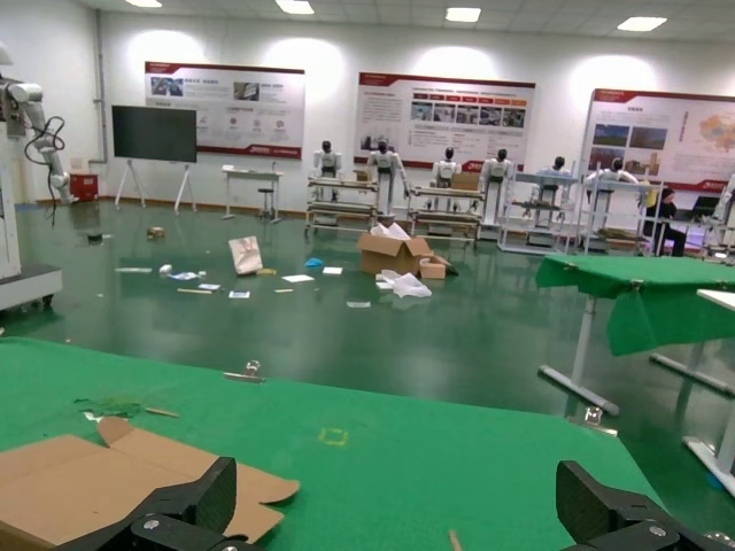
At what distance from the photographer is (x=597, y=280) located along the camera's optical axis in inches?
80.73

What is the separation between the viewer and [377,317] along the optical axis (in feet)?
11.334

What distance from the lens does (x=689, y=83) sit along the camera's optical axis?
21.680ft

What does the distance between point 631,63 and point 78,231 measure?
8.020 meters

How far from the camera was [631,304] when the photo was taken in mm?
1996

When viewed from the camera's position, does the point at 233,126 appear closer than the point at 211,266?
No

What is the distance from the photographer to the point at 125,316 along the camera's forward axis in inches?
122.61

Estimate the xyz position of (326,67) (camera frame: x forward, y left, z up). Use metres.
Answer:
(7.207, 0.696, 3.404)

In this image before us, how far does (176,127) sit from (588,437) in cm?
798.6

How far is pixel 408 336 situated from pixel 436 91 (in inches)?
207.11

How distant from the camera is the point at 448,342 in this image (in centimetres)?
310.8

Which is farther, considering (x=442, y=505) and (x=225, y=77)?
(x=225, y=77)

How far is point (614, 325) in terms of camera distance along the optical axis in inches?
81.52

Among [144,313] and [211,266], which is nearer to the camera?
[144,313]

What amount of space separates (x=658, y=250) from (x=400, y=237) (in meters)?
4.127

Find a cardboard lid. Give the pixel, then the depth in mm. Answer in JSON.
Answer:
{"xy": [105, 483], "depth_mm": 487}

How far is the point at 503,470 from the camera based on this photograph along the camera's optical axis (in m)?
0.618

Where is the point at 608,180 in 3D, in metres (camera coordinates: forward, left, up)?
(6.432, -3.427, 1.408)
